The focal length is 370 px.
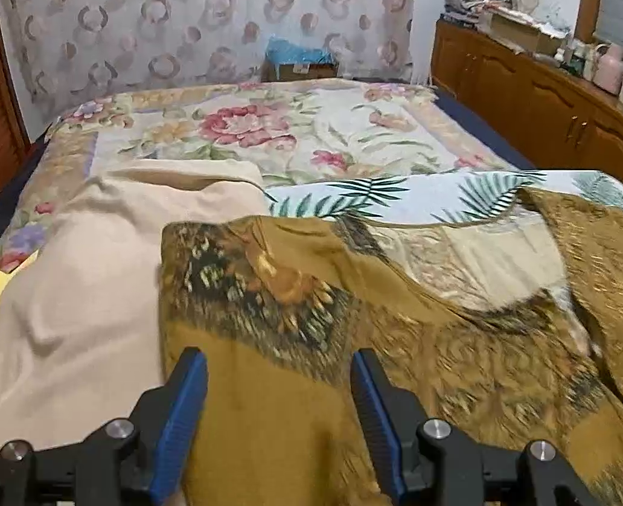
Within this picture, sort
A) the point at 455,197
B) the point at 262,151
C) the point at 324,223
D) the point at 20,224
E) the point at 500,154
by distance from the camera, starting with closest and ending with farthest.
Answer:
the point at 324,223
the point at 455,197
the point at 20,224
the point at 262,151
the point at 500,154

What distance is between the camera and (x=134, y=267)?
0.175 metres

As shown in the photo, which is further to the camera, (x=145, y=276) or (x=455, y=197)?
(x=455, y=197)

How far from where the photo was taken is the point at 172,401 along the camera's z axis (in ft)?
0.280

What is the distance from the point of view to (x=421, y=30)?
1.905 m

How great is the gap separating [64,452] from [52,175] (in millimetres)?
864

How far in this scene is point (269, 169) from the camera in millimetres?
826

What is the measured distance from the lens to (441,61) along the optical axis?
78.27 inches

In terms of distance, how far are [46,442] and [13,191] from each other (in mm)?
817

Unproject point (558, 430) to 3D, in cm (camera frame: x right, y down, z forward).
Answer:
(14.1, 9.7, 15.6)

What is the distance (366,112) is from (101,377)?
1162 millimetres

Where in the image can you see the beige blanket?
(86, 295)

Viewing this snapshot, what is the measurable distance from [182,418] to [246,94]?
1258 millimetres

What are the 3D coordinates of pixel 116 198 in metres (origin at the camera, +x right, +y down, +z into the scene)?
(-0.125, -0.036, 0.215)

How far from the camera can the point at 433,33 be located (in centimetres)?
193.8

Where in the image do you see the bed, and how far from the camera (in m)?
[261,132], 0.981 m

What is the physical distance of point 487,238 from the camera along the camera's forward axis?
0.884 ft

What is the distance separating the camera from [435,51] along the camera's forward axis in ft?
6.599

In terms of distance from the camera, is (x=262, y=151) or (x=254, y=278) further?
(x=262, y=151)
